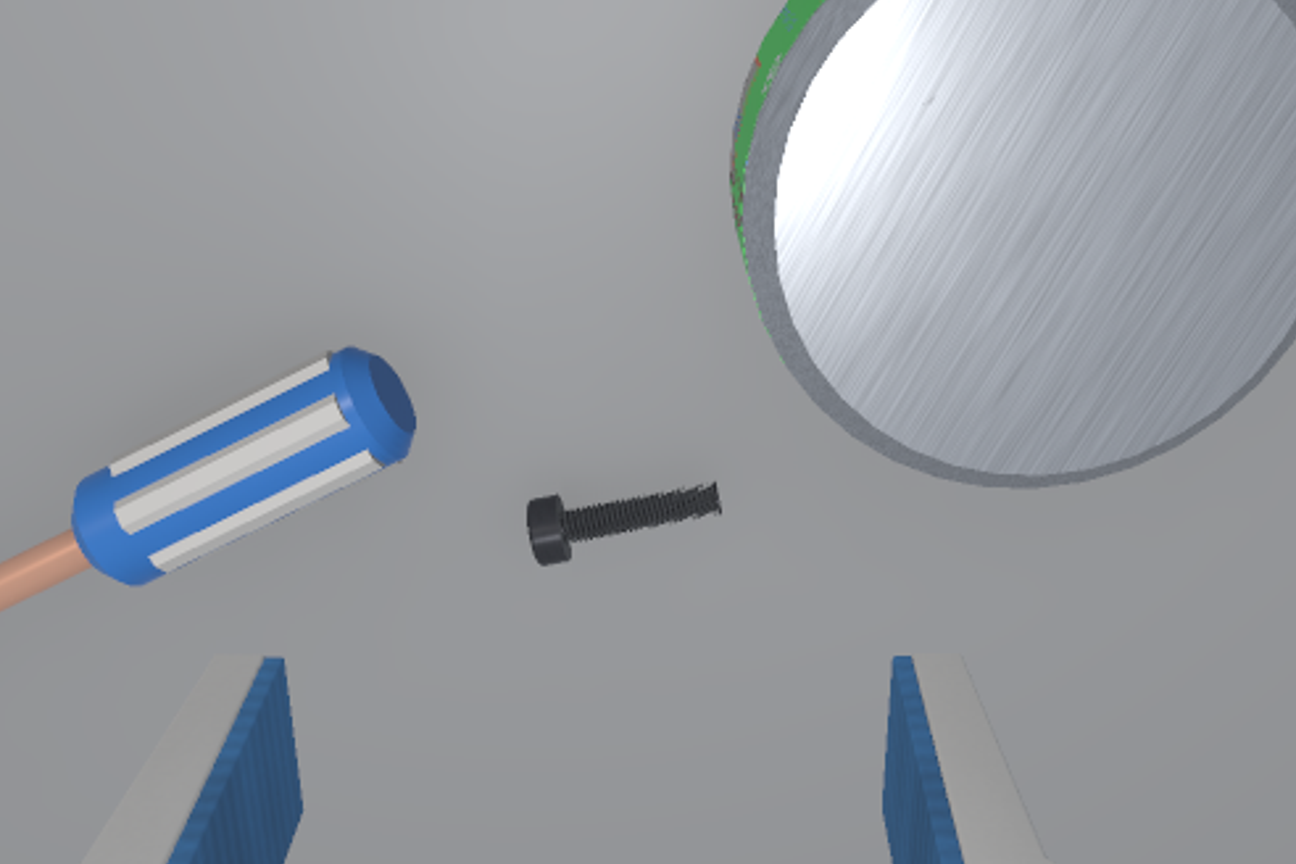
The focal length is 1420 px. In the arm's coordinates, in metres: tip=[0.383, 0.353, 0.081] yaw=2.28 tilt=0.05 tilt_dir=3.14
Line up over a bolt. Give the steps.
Bolt: pixel (609, 520)
Spot straight below the gripper: (607, 425)
Gap right in the picture ~ 0.000 m
Gap up in the picture ~ -0.014 m
Picture right, in the arm's axes = (cos(yaw), sin(yaw)) = (cos(2.28), sin(2.28)) = (-0.651, 0.759)
Picture up, in the arm's axes = (-sin(yaw), cos(yaw)) = (-0.759, -0.651)
Move = gap right * picture right + gap up * picture up = 0.000 * (-0.651, 0.759) + (-0.014) * (-0.759, -0.651) = (0.011, 0.009) m
Goal = tip + move = (0.383, 0.353) + (0.011, 0.009) = (0.394, 0.362) m
Distance to move = sqrt(0.011**2 + 0.009**2) = 0.014 m
Lined up before moving (within 0.02 m)? 0.014 < 0.02, so yes
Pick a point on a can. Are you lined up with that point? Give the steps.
Can: pixel (1039, 180)
Spot straight below the gripper: (607, 425)
Gap right in the picture ~ 0.059 m
Gap up in the picture ~ 0.049 m
Picture right, in the arm's axes = (cos(yaw), sin(yaw)) = (cos(2.28), sin(2.28)) = (-0.651, 0.759)
Picture up, in the arm's axes = (-sin(yaw), cos(yaw)) = (-0.759, -0.651)
Move = gap right * picture right + gap up * picture up = 0.059 * (-0.651, 0.759) + 0.049 * (-0.759, -0.651) = (-0.076, 0.013) m
Goal = tip + move = (0.383, 0.353) + (-0.076, 0.013) = (0.307, 0.366) m
Distance to move = sqrt((-0.076)**2 + 0.013**2) = 0.077 m
Lined up (within 0.02 m)? 0.077 >= 0.02, so no
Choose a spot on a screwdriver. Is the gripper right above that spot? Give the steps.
Screwdriver: pixel (196, 491)
Spot straight below the gripper: (607, 425)
Gap right in the picture ~ -0.062 m
Gap up in the picture ~ -0.001 m
Picture right, in the arm's axes = (cos(yaw), sin(yaw)) = (cos(2.28), sin(2.28)) = (-0.651, 0.759)
Picture up, in the arm's axes = (-sin(yaw), cos(yaw)) = (-0.759, -0.651)
Move = gap right * picture right + gap up * picture up = -0.062 * (-0.651, 0.759) + (-0.001) * (-0.759, -0.651) = (0.041, -0.046) m
Goal = tip + move = (0.383, 0.353) + (0.041, -0.046) = (0.424, 0.307) m
Distance to move = sqrt(0.041**2 + (-0.046)**2) = 0.062 m
Lined up (within 0.02 m)? 0.062 >= 0.02, so no
